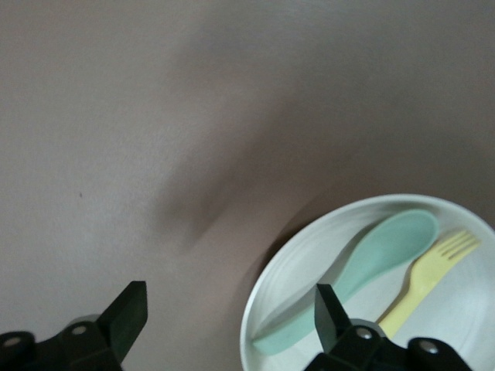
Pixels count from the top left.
If this image were projected onto a see-through screen, is the fork at x=431, y=266 on the left or right for viewers behind the screen? Answer: left
If only the left half of the picture were kept, would the part of the plate at x=454, y=314 be cropped out? Answer: yes
Quick one, camera's view: which side of the fork at x=431, y=266 is farther from the gripper, right or left? Answer: right
